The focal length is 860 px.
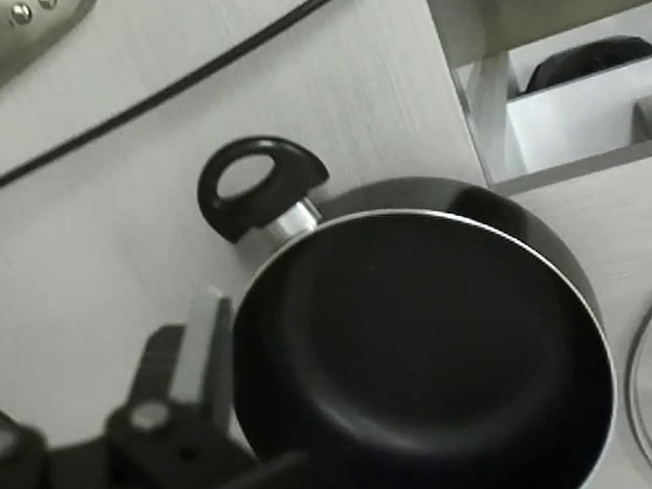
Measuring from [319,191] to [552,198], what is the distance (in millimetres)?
161

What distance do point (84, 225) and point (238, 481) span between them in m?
0.612

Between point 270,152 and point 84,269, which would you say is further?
point 84,269

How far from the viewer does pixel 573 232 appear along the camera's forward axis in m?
0.591

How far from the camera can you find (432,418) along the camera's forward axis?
0.633 meters

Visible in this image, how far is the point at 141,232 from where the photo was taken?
66.9 cm

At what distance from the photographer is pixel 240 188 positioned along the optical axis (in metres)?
0.620

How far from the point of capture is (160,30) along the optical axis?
60.1 cm

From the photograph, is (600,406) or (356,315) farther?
(356,315)

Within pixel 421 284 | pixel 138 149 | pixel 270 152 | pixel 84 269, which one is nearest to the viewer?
pixel 270 152

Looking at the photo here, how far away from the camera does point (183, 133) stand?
629 mm

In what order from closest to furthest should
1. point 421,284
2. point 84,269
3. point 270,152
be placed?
point 270,152 < point 421,284 < point 84,269

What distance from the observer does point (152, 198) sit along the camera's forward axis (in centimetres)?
65.6

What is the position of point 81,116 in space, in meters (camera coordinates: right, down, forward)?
(-0.185, -0.097, 0.641)

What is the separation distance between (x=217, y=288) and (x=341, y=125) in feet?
0.555

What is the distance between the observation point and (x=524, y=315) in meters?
0.583

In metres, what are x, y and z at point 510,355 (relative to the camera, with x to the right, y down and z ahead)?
(0.128, 0.077, 0.601)

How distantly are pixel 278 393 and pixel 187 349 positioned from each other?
47.9cm

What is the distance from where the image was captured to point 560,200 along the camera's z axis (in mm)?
585

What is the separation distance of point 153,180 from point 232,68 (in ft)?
0.364

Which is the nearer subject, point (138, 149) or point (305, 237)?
point (305, 237)

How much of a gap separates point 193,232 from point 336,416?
0.177 metres

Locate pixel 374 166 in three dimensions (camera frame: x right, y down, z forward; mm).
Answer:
(34, -55, 604)
